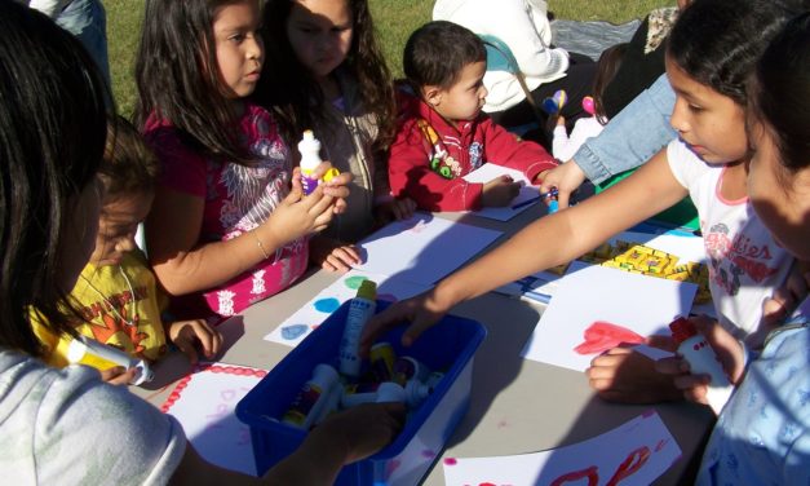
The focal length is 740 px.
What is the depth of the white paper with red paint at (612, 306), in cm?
140.6
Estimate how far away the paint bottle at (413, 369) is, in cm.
112.2
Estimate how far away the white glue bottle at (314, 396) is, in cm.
101.2
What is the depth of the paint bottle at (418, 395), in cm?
101.2
